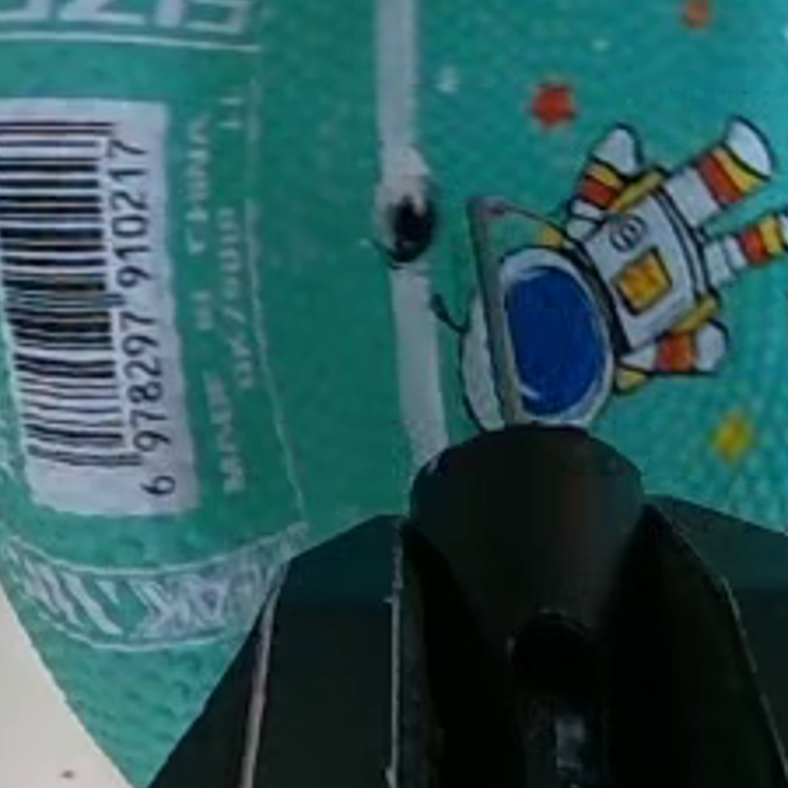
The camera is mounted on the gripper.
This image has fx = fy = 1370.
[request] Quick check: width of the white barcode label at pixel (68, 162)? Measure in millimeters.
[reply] around 13 millimeters
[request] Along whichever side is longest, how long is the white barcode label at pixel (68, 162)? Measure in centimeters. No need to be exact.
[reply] around 3 centimeters
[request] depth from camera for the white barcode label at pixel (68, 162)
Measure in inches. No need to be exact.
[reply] around 4 inches
